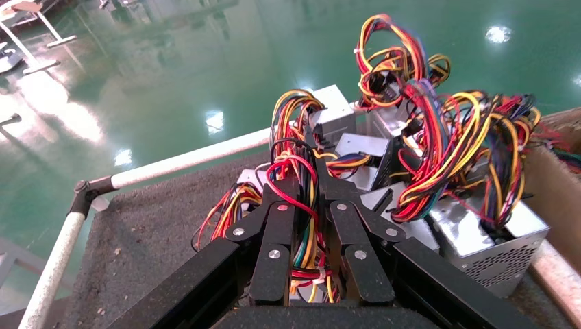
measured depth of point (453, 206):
30.2 cm
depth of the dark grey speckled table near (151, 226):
54.6 cm
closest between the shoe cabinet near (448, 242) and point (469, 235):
not in the image
